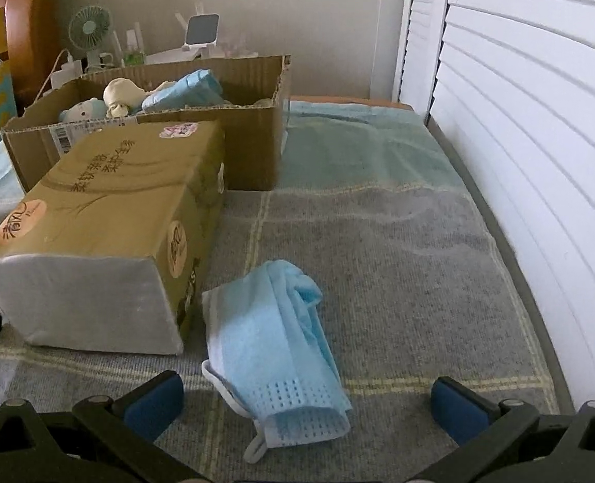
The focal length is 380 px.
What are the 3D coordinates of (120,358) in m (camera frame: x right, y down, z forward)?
(-0.081, 0.051, 0.156)

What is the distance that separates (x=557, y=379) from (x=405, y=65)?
80.9cm

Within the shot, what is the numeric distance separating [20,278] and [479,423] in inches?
6.89

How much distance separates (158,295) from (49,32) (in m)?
0.984

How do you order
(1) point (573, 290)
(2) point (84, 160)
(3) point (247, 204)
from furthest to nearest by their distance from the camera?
(3) point (247, 204) > (2) point (84, 160) > (1) point (573, 290)

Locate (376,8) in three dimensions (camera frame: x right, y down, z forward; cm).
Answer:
(18.3, -57.1, 79.2)

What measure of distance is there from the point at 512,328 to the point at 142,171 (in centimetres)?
19.7

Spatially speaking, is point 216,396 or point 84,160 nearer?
point 216,396

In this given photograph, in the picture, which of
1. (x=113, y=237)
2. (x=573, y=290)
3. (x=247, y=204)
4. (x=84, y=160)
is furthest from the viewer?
(x=247, y=204)

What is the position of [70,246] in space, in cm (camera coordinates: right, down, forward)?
(-8.6, 0.0, 12.7)

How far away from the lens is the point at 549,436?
0.067 m

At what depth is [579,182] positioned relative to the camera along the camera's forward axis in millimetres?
160

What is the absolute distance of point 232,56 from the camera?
783 mm

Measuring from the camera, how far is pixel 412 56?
2.370ft

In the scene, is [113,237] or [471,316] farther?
[471,316]

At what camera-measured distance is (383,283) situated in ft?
0.614

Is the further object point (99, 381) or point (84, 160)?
point (84, 160)

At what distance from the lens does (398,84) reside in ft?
2.787

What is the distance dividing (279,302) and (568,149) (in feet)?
0.576

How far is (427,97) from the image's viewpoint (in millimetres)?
452

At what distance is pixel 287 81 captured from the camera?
30.3cm

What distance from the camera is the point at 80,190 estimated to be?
0.514 ft

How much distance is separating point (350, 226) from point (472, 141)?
7.02 inches
